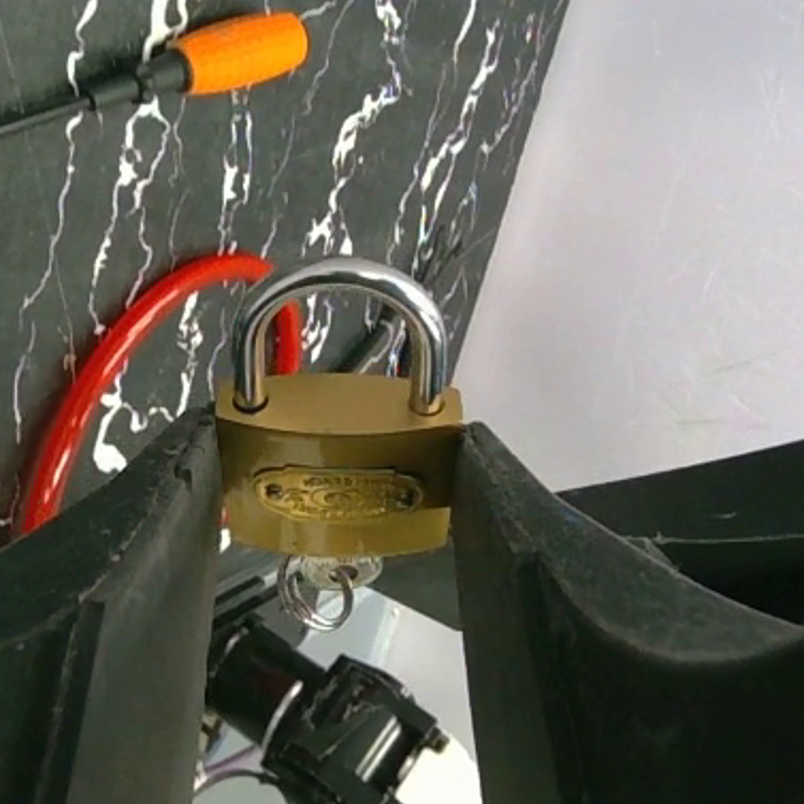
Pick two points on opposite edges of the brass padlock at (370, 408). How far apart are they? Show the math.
True span ≈ 3.7 cm
Edges: (216, 408), (461, 408)
Span in pixels = 461 - 216 = 245 px
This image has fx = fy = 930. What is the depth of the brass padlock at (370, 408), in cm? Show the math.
Depth = focal length × true span / span in pixels = 930 × 3.7 / 245 = 14.0 cm
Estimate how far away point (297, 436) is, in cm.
13.5
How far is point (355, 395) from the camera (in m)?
0.142
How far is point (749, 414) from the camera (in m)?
0.663
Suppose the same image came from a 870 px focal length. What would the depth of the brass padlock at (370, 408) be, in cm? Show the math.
Depth = focal length × true span / span in pixels = 870 × 3.7 / 245 = 13.1 cm
